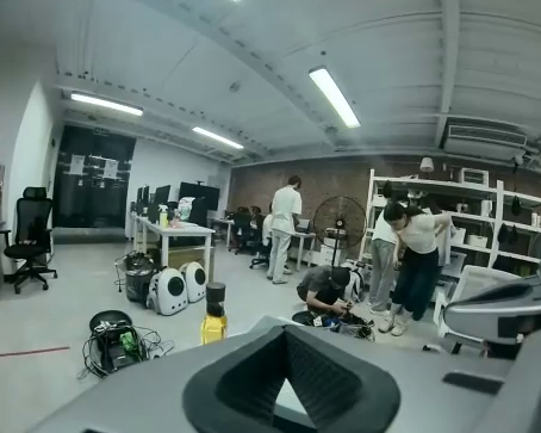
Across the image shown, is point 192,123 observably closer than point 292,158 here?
Yes

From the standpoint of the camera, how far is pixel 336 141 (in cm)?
341.9

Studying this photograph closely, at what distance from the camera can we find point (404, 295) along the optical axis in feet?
5.020

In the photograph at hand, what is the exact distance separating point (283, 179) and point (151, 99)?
128.33 inches

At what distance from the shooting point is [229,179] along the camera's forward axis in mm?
5823

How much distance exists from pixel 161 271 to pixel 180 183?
375.8cm

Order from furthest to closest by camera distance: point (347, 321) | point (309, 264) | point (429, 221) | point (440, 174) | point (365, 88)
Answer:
point (309, 264) → point (440, 174) → point (365, 88) → point (347, 321) → point (429, 221)

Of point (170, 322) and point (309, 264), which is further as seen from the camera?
point (309, 264)

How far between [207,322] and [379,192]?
3.381 metres

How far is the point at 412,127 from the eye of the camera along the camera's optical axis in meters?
2.314

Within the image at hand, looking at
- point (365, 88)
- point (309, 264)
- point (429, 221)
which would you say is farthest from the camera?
point (309, 264)

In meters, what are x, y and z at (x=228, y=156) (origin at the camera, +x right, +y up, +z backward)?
(-1.302, 1.843, -5.413)

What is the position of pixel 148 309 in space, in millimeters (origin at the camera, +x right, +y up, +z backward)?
(-1172, -854, -1399)

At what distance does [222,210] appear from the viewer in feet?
18.616

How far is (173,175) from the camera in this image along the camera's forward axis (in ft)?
15.159

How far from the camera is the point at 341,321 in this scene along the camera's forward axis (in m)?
1.475

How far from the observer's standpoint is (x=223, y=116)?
10.892 feet

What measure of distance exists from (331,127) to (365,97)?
966 millimetres

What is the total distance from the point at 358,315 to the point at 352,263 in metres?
1.231

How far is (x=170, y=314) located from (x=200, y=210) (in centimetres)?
154.9

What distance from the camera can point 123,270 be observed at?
4.847ft

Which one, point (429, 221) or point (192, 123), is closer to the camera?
point (429, 221)

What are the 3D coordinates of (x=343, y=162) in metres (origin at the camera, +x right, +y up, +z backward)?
(1.500, 1.132, -3.512)
